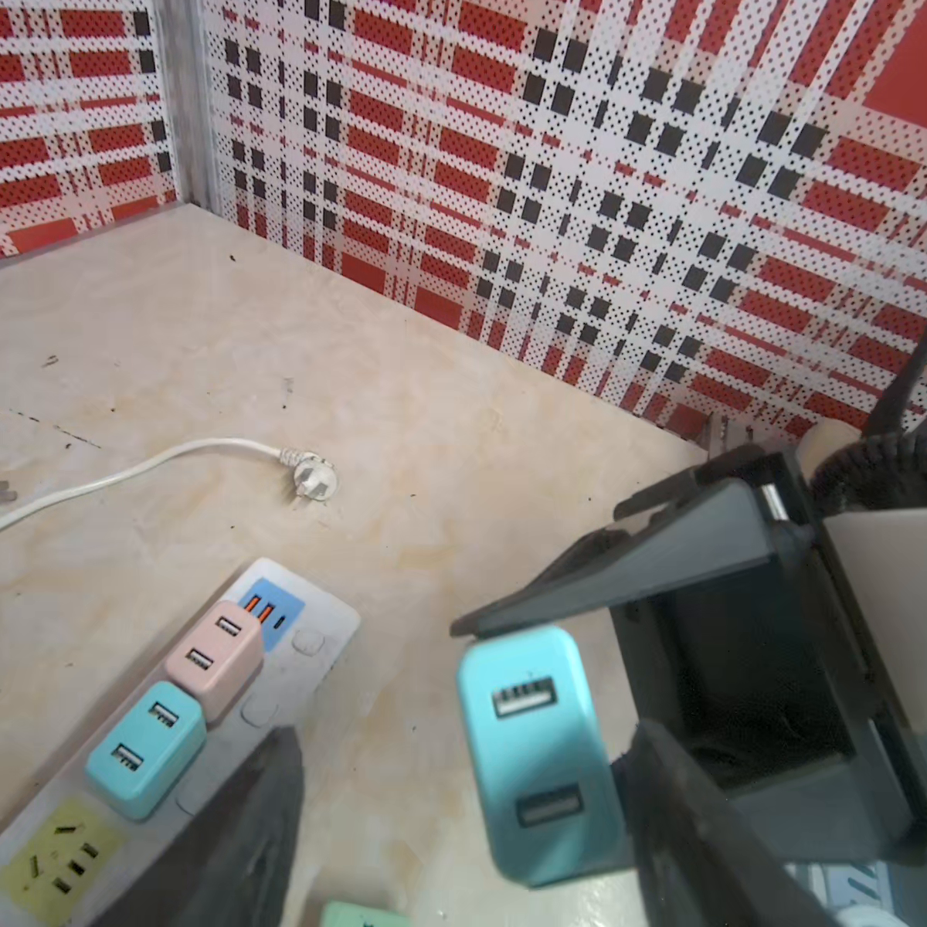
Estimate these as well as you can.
Relative to the teal charger at pixel (147, 747), is the plug farther from or closer to the camera? -> closer
Against the plug, is the free yellow socket farther from or nearer to the camera? Reply farther or closer. -> farther
Should the white strip be moved right or left so that it lands in the horizontal middle of the photo? -> right
Getting the plug to the pink charger at pixel (212, 658) means moving it which way on screen, right or left? -> left
Relative to the free yellow socket, is the pink charger at pixel (212, 658) up or down in the image? -> up
